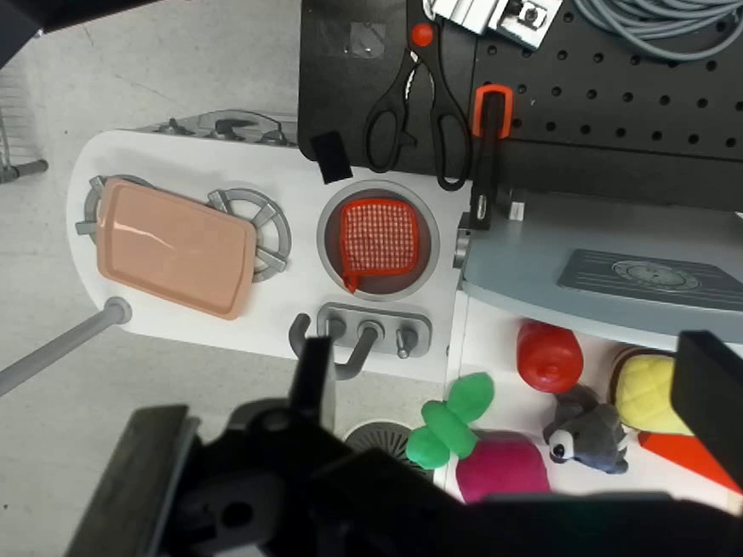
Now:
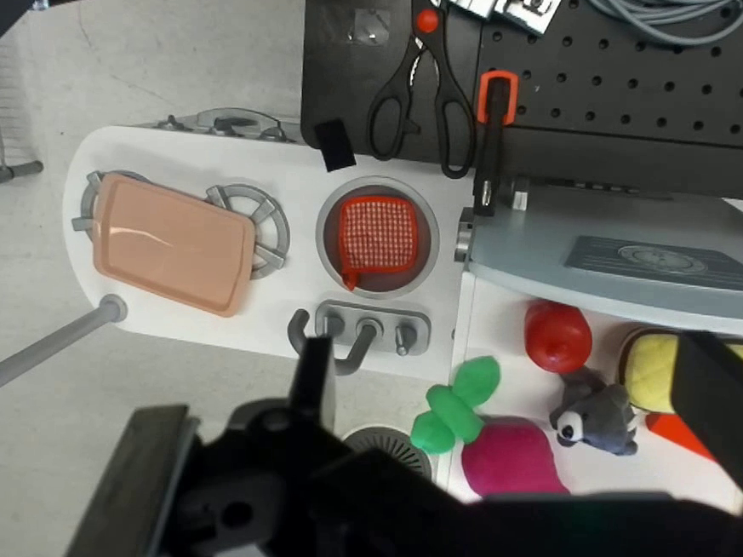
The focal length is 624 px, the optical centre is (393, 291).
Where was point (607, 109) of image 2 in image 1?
[602, 122]
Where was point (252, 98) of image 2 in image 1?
[254, 96]
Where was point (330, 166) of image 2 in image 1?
[327, 178]
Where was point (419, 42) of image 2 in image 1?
[414, 55]
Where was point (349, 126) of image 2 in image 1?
[345, 138]
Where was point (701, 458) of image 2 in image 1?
[693, 473]
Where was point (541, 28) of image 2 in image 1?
[536, 42]
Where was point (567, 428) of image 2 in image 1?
[558, 447]
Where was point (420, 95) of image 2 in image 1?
[416, 108]
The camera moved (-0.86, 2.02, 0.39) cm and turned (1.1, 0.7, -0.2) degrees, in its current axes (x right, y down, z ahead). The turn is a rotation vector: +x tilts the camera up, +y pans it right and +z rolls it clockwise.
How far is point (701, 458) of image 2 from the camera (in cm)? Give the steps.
In image 1: (693, 473)
Lens distortion: small
With the camera's turn undone = (693, 473) rotated by (-1.1, -0.7, 0.2) degrees = (685, 486)
Disparity in y = 486 - 458 = 28 px
Pixels from centre = 486 - 291 = 195 px
Depth = (focal length · move down - pixels from centre · move ahead) / disparity = (624 · 2.02 - 195 · 0.39) / 28 = (1260.48 - 76.05) / 28 = 1184.43 / 28 = 42.3 cm
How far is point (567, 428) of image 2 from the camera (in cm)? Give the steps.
In image 1: (558, 447)
Lens distortion: small
With the camera's turn undone = (558, 447) rotated by (-1.1, -0.7, 0.2) degrees = (550, 460)
Disparity in y = 460 - 428 = 32 px
Pixels from centre = 460 - 291 = 169 px
Depth = (focal length · move down - pixels from centre · move ahead) / disparity = (624 · 2.02 - 169 · 0.39) / 32 = (1260.48 - 65.91) / 32 = 1194.57 / 32 = 37.3 cm
